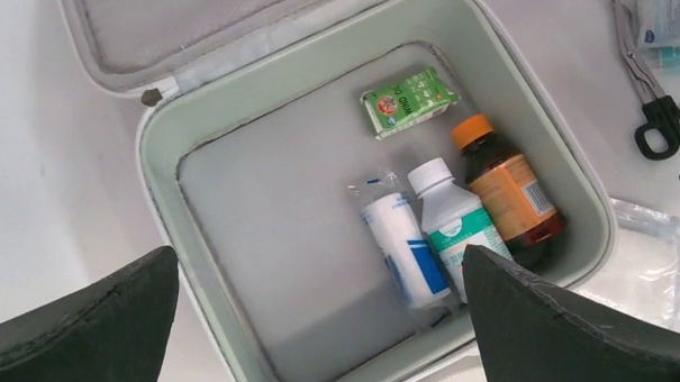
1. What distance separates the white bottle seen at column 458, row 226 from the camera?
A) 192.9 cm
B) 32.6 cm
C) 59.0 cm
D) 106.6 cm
B) 32.6 cm
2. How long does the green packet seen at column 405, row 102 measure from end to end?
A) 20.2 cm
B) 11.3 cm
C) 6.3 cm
C) 6.3 cm
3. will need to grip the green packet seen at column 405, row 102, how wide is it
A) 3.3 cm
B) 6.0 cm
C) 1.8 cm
A) 3.3 cm
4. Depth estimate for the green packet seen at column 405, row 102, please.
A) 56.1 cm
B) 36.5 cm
B) 36.5 cm
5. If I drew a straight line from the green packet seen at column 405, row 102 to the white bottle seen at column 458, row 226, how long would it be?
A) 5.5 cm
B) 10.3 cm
B) 10.3 cm
